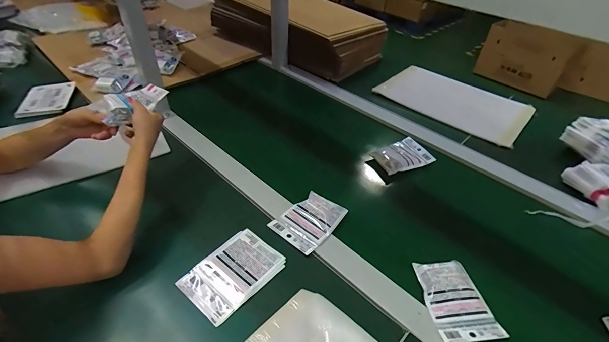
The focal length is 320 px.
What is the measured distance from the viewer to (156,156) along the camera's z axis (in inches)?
28.57

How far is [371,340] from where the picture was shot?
43.6cm

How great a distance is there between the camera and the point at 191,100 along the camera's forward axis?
1032 mm

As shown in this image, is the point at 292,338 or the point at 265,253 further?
the point at 265,253

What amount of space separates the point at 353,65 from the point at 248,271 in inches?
30.21

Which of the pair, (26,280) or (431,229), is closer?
(26,280)

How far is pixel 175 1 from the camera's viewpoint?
1.560 meters

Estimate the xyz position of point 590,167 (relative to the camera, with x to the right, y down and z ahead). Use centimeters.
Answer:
(61.1, -0.8, 69.2)

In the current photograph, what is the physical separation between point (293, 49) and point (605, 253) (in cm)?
91.6

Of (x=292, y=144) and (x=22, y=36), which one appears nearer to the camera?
(x=292, y=144)

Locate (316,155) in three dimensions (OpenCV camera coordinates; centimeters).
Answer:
(3.8, -4.8, 98.8)

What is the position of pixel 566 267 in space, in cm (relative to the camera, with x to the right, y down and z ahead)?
(53.7, 19.7, 66.3)

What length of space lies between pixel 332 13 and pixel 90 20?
0.905m

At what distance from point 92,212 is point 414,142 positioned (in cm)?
74.6

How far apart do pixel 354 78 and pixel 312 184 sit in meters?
0.399

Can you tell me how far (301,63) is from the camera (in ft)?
3.423

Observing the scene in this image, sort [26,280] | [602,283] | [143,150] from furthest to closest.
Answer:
[602,283], [143,150], [26,280]

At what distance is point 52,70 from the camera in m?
0.994

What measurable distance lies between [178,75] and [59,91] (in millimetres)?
317

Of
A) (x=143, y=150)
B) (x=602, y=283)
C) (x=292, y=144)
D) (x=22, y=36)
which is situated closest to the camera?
(x=143, y=150)

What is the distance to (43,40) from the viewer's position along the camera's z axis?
1161 mm

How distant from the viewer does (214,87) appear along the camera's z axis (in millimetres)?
1084

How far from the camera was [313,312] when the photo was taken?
0.477m
